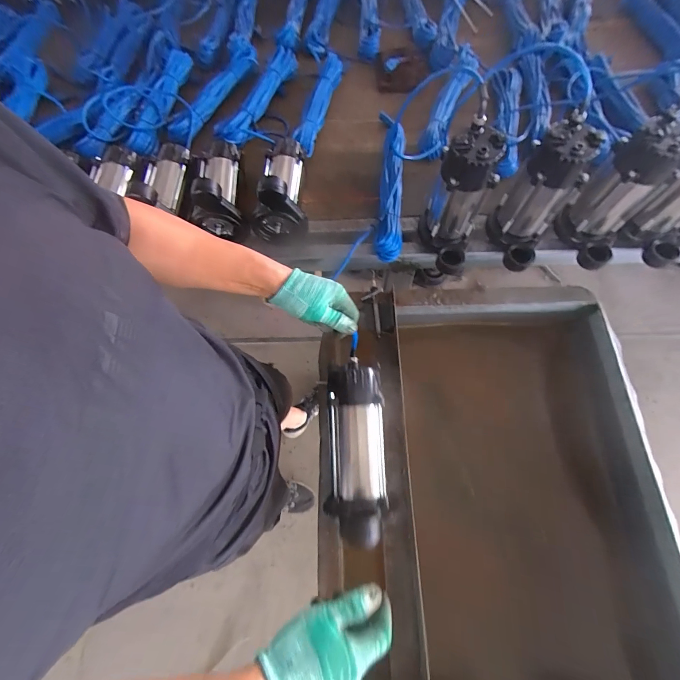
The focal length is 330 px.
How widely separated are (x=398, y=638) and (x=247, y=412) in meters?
0.421

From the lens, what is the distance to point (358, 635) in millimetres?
347

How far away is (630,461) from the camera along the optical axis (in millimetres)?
625

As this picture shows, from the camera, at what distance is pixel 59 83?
0.936m

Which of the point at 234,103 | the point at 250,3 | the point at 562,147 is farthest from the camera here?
the point at 234,103

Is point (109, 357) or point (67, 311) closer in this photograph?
point (67, 311)

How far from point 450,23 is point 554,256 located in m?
0.847

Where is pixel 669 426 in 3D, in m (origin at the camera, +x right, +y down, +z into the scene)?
(1.290, 0.338, 1.278)

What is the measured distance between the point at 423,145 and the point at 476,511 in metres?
0.888

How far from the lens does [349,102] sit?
93.2cm

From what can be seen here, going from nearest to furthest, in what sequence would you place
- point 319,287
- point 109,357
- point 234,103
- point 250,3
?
1. point 109,357
2. point 319,287
3. point 250,3
4. point 234,103

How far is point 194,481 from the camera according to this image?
11.10 inches

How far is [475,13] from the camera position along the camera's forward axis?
1.037m

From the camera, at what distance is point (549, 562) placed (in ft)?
2.154

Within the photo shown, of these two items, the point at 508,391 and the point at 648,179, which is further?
the point at 508,391

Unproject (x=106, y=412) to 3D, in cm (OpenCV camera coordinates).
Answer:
(-15.0, 4.7, 21.0)

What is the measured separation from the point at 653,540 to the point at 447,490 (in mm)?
361

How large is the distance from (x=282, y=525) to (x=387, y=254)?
1.081 metres

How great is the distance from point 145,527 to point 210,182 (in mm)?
578

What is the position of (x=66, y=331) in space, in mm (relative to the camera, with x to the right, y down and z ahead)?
(-161, -5, 192)

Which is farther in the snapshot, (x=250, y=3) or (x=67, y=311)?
(x=250, y=3)

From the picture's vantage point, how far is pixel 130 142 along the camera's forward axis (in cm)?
84.5

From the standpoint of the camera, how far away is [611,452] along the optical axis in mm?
645
